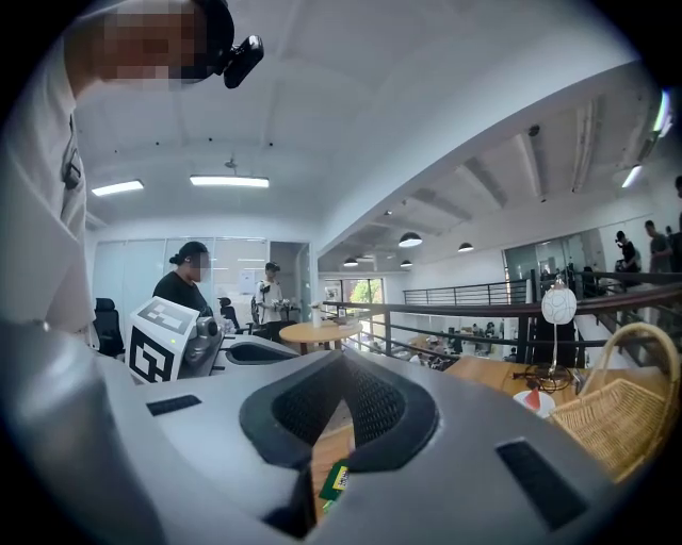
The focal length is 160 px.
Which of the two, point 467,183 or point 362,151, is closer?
point 362,151

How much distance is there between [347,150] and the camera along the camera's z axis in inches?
94.23

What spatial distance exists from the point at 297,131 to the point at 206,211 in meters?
2.44

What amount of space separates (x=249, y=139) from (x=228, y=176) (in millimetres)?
848

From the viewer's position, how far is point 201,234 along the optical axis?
261.7 cm

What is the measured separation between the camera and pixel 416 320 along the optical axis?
8225 mm

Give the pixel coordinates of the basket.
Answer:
(618, 419)

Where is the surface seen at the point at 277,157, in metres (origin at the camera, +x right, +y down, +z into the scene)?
(-1.222, -2.164, 2.532)

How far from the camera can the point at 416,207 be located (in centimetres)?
437.3

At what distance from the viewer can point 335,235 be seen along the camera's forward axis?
2.86m

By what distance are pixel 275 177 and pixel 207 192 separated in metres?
1.56

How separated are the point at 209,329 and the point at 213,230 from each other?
3698 mm

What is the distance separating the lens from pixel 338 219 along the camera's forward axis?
2.75 meters

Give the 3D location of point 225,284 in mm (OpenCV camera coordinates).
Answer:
(-2274, 245, 2725)

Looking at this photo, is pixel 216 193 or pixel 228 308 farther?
pixel 216 193

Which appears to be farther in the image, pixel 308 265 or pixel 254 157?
pixel 308 265

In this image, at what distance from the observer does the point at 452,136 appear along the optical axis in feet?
2.89

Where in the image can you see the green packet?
(335, 481)

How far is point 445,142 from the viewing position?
37.08 inches
